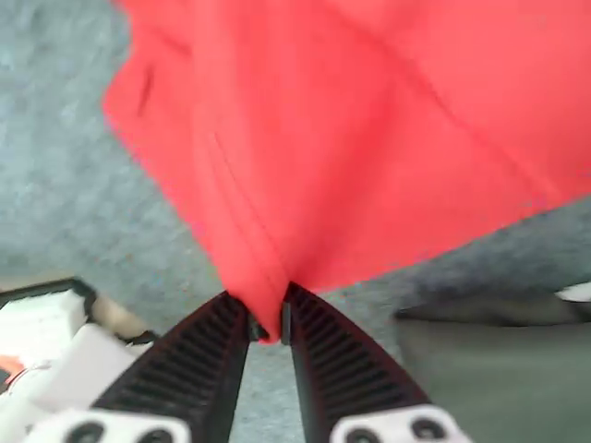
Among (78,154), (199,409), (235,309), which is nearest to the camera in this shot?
(199,409)

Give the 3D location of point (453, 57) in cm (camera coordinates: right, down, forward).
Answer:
(5.2, -5.7, 14.5)

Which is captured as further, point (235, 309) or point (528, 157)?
point (528, 157)

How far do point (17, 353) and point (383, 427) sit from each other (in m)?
0.26

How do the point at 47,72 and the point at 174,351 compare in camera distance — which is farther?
the point at 47,72

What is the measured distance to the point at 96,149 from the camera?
0.19m

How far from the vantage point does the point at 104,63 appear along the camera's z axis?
17.2 centimetres

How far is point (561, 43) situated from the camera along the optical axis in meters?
0.14

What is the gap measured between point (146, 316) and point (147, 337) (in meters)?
0.02

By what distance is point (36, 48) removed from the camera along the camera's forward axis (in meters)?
0.17

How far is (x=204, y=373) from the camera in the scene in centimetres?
9.1

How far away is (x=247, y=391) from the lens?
271mm

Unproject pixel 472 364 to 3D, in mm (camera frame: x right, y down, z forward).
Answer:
(71, 60, 176)

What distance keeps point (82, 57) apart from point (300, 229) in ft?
0.37

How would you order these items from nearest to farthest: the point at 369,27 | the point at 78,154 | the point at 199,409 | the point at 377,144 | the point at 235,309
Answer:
the point at 199,409 → the point at 235,309 → the point at 369,27 → the point at 377,144 → the point at 78,154

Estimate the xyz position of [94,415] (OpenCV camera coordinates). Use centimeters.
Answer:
(-3.6, 3.4, 7.2)

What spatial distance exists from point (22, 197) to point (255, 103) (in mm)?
141

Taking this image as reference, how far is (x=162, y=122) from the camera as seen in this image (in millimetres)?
170

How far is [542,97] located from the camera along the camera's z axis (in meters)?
0.15

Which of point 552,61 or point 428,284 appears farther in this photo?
point 428,284

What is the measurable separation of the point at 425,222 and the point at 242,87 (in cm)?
9.2

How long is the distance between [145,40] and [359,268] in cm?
12.9

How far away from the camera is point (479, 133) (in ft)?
0.52
